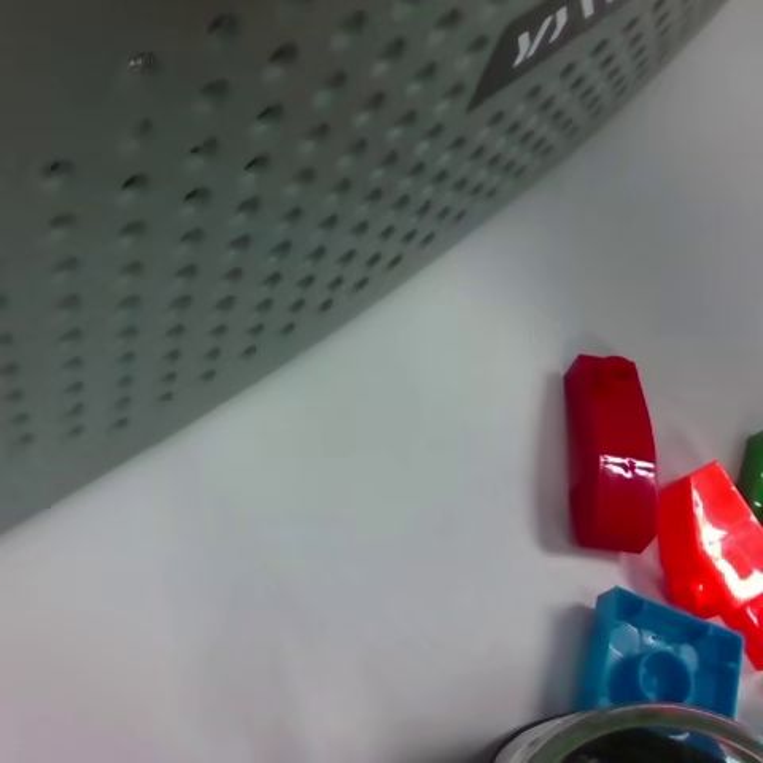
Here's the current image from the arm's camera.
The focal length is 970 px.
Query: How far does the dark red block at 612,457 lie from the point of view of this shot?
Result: 23.0 cm
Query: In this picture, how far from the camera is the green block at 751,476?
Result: 24.3 cm
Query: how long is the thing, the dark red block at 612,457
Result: 4.8 cm
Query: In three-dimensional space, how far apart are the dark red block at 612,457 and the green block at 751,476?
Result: 4.2 cm
